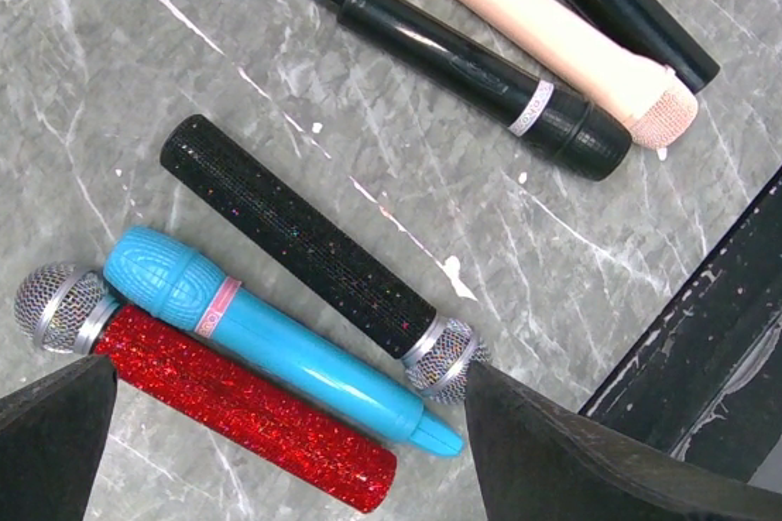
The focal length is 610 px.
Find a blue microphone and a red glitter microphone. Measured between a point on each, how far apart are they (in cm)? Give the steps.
Blue microphone: at (163, 276), depth ≈ 33.6 cm
Red glitter microphone: at (75, 319), depth ≈ 32.7 cm
Gap in the image plane ≈ 5.1 cm
Depth gap = 33.6 - 32.7 = 0.9 cm
Distance = √(gap in the image plane² + depth gap²) = √(5.1² + 0.9²) = 5.2 cm
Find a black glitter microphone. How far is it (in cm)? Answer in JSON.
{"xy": [425, 339], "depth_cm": 34.9}
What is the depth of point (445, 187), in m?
0.403
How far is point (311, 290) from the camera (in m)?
0.364
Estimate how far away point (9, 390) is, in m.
0.360
